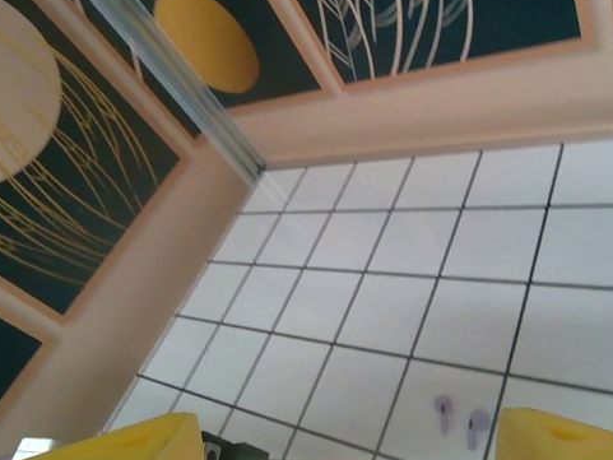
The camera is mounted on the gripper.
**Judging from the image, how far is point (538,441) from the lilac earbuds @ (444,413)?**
around 15.9 inches

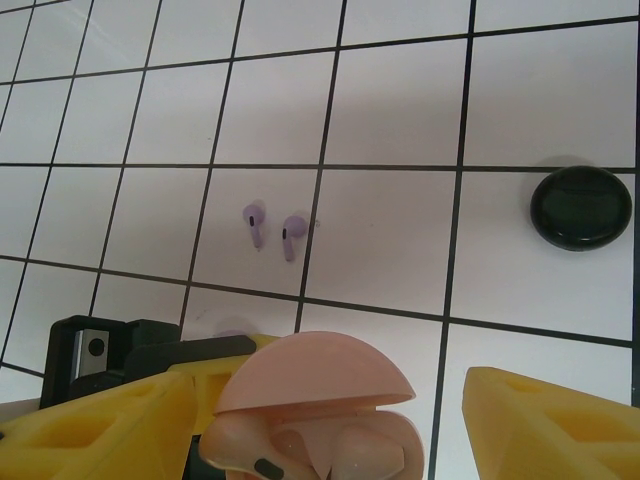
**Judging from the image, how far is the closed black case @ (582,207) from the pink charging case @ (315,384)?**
around 8.0 inches

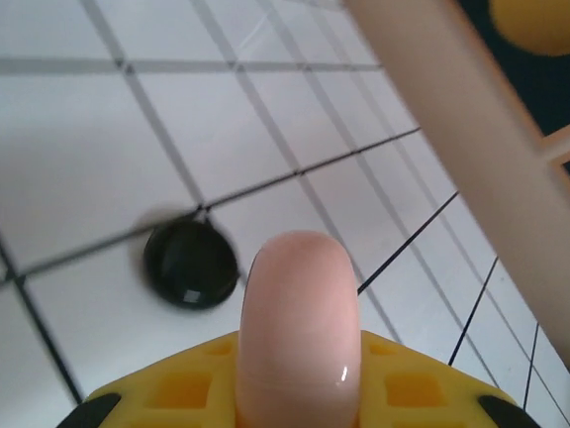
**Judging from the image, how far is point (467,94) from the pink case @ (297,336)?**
around 22.9 inches

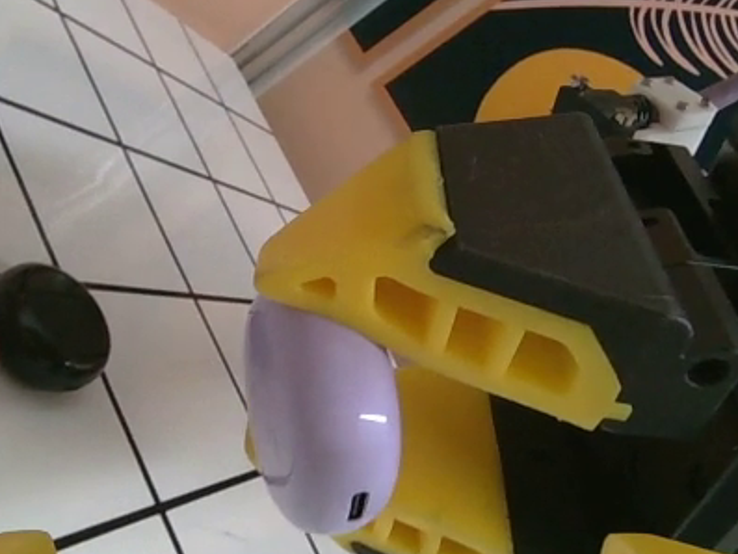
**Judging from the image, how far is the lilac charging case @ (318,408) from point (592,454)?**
around 3.2 inches

